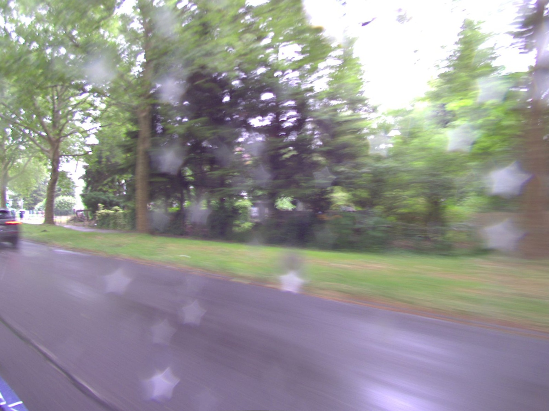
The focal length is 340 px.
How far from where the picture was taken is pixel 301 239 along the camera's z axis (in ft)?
55.3

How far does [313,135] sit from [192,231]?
14.6 meters

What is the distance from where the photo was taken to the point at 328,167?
17.6 metres

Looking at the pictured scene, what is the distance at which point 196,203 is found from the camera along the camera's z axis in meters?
28.2

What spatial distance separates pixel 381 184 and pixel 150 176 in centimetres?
1105

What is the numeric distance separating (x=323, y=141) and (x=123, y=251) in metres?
11.3

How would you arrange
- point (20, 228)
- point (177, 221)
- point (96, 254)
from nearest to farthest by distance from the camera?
point (96, 254)
point (20, 228)
point (177, 221)

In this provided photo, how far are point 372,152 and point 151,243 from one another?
10.3 m

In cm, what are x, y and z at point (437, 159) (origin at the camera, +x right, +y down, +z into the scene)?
(711, -197, 1532)

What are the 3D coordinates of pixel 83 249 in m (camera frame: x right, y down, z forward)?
(-6.89, 1.53, 12.04)

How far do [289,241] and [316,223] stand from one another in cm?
169

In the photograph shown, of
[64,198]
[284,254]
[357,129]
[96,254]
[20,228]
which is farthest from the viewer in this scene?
[64,198]

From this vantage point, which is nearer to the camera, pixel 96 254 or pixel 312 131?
pixel 96 254

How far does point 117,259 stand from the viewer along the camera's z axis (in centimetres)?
1001

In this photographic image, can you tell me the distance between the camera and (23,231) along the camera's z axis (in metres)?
12.7

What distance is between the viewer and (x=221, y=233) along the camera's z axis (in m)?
20.6

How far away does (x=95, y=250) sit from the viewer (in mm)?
11364

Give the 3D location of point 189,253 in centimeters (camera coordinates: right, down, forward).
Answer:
(-234, 128, 934)

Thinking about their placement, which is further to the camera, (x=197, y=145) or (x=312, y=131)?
(x=197, y=145)

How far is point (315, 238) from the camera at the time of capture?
1648cm

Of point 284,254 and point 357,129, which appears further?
point 357,129

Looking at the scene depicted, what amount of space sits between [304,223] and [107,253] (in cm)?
950

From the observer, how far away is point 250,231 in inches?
726
